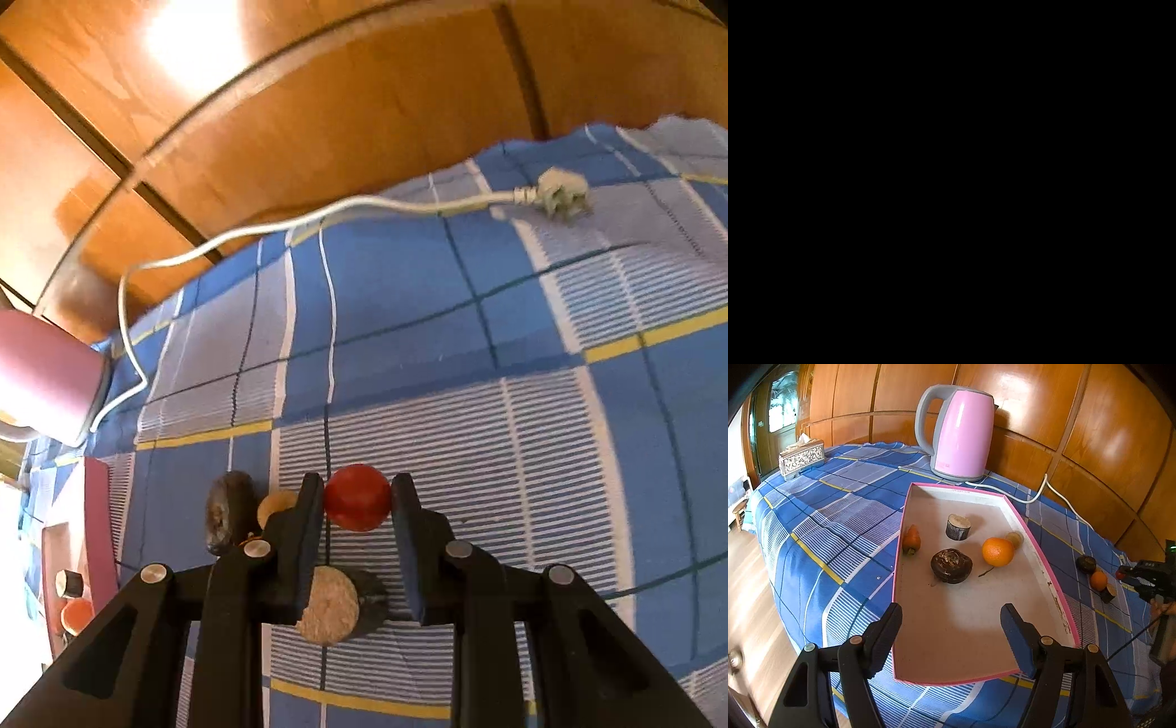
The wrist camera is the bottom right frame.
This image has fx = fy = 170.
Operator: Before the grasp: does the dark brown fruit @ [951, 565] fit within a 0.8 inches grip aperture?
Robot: No
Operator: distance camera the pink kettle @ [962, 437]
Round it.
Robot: About 12 inches
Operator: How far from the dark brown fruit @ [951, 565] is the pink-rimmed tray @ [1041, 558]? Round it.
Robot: About 5 inches
